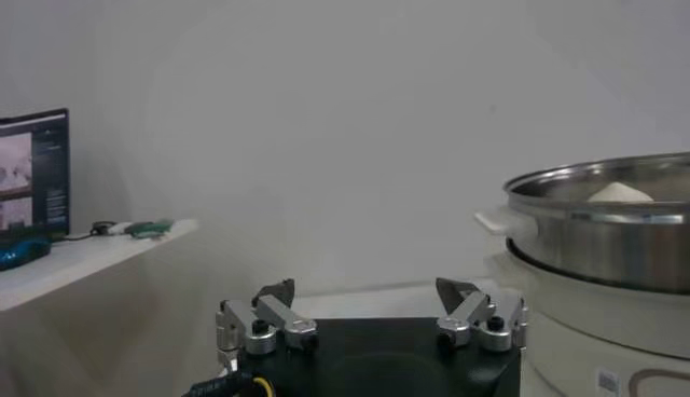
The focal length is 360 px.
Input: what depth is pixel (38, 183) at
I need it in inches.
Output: 26.6
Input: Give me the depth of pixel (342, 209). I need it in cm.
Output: 71.8
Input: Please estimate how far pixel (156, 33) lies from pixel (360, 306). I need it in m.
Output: 0.678
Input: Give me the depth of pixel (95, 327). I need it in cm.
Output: 85.5
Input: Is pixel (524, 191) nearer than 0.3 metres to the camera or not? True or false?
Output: false
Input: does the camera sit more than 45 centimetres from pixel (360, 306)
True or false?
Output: true
